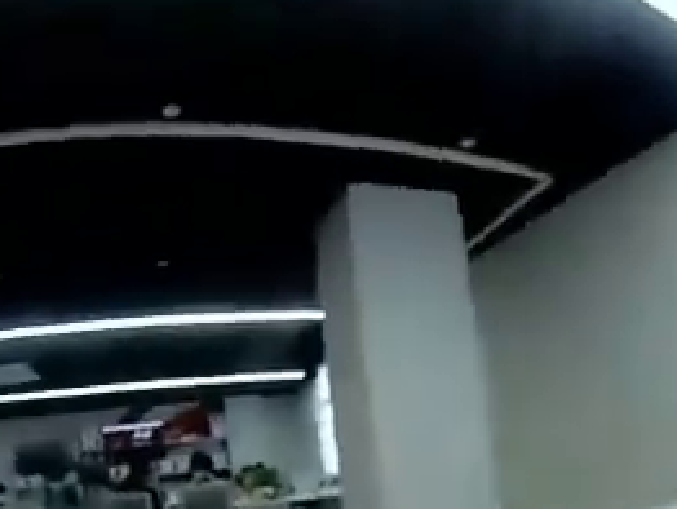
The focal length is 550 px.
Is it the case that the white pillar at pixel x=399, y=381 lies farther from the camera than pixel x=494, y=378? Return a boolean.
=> false
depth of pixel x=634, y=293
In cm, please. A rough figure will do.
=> 230 centimetres
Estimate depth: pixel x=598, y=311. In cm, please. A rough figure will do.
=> 250 centimetres
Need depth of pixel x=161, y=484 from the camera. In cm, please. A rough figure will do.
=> 349 centimetres
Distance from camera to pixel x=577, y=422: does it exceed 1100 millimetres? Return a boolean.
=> true
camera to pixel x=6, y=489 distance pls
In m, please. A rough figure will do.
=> 3.62 metres
